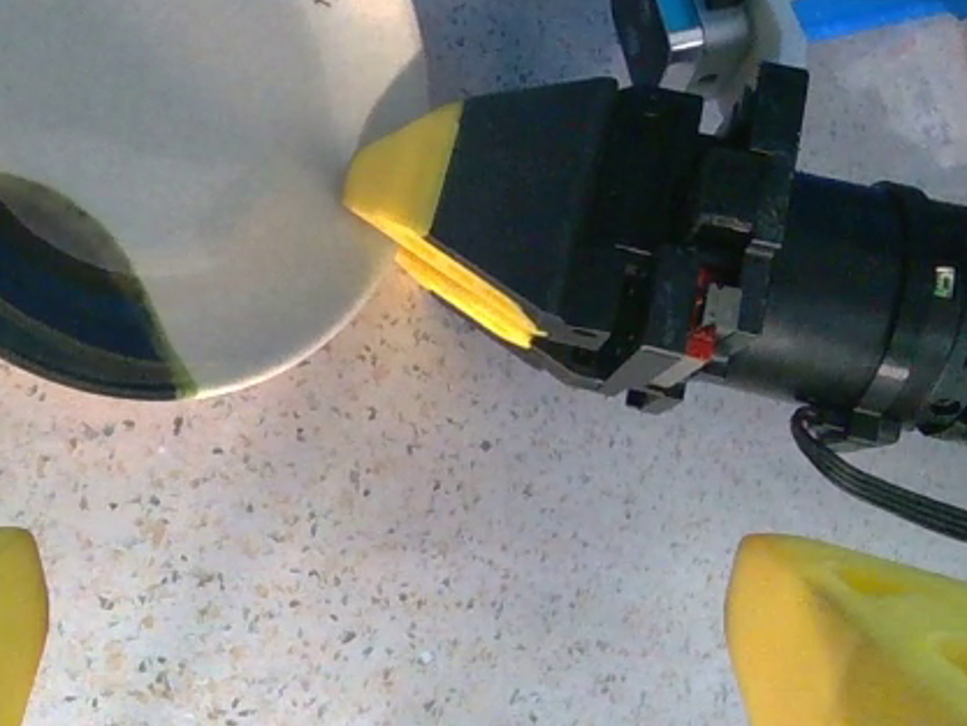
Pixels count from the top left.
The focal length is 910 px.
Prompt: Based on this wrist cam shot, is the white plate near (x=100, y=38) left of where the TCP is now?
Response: yes

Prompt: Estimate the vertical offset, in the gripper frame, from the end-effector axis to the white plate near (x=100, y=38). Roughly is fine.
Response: The gripper should go 1 inch up.

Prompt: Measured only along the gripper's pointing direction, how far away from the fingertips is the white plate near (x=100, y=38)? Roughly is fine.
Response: Something like 5 inches.

